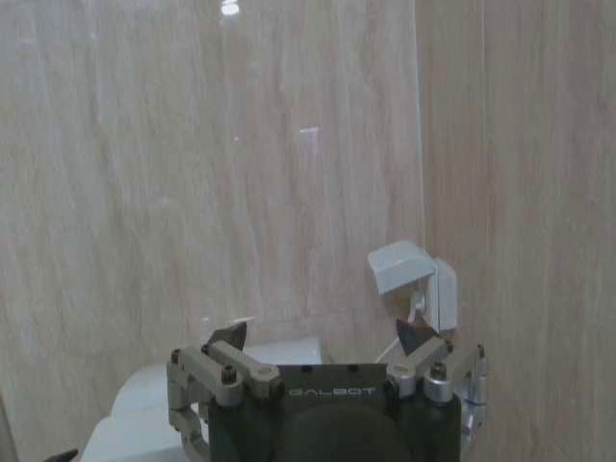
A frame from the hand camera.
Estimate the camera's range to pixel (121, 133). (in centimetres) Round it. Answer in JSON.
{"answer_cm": 69}
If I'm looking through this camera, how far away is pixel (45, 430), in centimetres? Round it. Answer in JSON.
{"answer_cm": 79}
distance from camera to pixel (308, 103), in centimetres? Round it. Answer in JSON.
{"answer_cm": 70}
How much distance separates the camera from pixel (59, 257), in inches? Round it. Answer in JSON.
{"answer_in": 29}
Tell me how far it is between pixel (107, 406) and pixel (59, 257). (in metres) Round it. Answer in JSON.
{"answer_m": 0.30}
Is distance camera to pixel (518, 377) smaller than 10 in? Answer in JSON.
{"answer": false}
